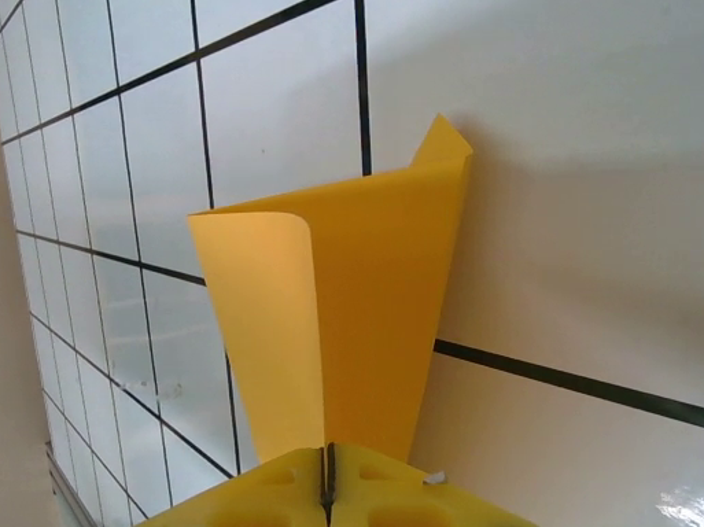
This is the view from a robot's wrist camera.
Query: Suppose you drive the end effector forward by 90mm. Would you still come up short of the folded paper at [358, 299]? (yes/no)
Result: no
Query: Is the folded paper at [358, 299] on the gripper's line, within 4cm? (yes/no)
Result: yes
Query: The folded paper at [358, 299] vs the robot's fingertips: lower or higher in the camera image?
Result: higher
